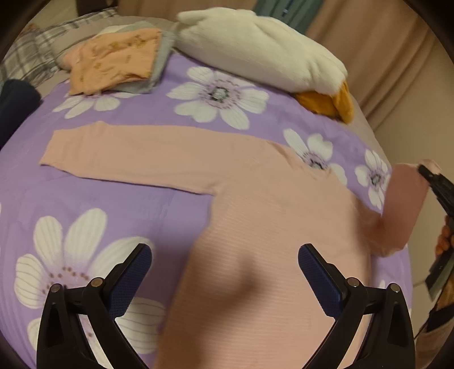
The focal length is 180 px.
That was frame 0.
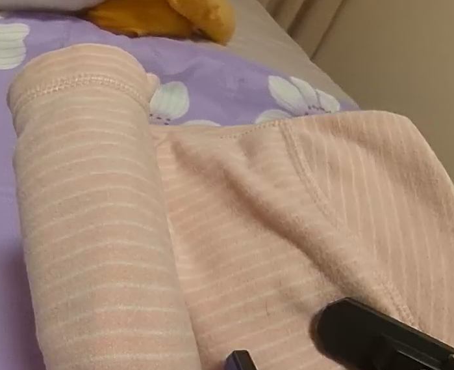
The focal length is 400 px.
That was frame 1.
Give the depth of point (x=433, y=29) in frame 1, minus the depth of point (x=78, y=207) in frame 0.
955 mm

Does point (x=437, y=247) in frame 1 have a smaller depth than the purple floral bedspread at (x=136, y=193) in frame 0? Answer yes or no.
yes

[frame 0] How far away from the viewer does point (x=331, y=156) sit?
416 mm

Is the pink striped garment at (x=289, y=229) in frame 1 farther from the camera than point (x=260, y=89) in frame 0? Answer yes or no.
no

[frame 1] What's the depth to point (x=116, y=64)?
134 mm

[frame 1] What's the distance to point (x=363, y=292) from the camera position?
134 mm

